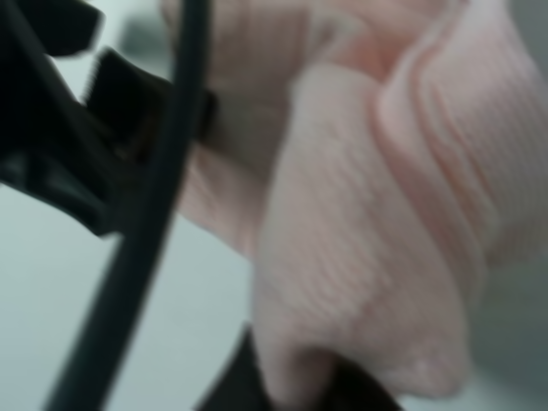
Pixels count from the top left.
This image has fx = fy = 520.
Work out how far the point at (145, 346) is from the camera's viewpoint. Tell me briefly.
28.6 cm.
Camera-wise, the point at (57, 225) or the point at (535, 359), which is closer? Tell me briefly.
The point at (535, 359) is in front.
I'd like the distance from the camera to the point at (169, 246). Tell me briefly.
Roughly 25.9 cm.
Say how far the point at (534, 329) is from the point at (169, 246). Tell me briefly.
The distance is about 16.4 cm.
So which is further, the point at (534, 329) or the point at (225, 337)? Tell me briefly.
I think the point at (225, 337).
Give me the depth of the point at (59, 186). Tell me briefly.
Roughly 15.8 cm from the viewpoint.
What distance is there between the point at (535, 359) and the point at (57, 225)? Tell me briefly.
They're about 25.5 cm apart.
